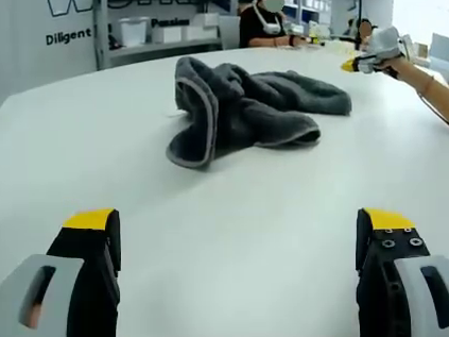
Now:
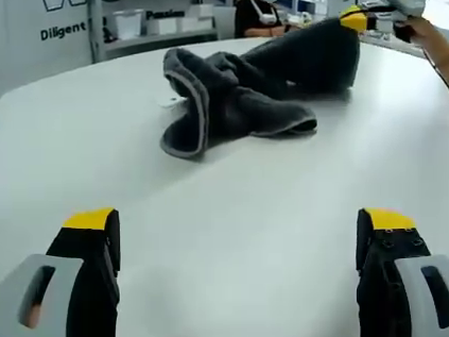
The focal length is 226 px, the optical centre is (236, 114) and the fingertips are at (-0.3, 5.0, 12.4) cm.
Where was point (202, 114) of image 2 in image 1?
[211, 124]
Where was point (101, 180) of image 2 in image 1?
[105, 186]
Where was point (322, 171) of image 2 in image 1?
[324, 181]
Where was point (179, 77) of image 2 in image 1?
[194, 85]
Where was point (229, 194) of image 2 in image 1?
[234, 202]
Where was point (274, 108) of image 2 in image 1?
[278, 120]
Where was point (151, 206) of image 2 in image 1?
[154, 214]
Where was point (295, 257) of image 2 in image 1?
[297, 263]
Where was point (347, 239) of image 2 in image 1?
[347, 244]
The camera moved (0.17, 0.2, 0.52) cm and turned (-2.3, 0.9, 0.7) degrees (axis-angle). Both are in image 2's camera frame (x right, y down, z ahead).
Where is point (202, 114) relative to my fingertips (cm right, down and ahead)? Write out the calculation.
In image 1: (211, 124)
Lens distortion: small
With the camera's turn undone = (211, 124) rotated by (2.3, -0.9, -0.7) degrees = (207, 115)
Shift in x = 207 - 202 = 5 px, too small to triangulate
Depth ≈ 23.1 cm
Right of the camera = (x - centre x) * depth / focal length = (202 - 236) * 23.1 / 226 = -3.5 cm
Down from the camera = (y - centre y) * depth / focal length = (114 - 114) * 23.1 / 226 = 0.0 cm
From the fingertips = (right, down, depth) - fingertips = (-3.5, 0.0, 23.1) - (-0.3, 5.0, 12.4) = (-3.2, -5.0, 10.7) cm
Between the fingers? no
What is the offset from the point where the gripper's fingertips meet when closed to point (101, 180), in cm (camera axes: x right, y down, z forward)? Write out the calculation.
In image 1: (105, 186)
Lens distortion: too large to triangulate
Depth ≈ 21.3 cm
Right of the camera ≈ -15.2 cm
Down from the camera ≈ 7.4 cm
From the fingertips = (right, down, depth) - fingertips = (-15.2, 7.4, 21.3) - (-0.3, 5.0, 12.4) = (-14.9, 2.4, 8.9) cm
Between the fingers? no
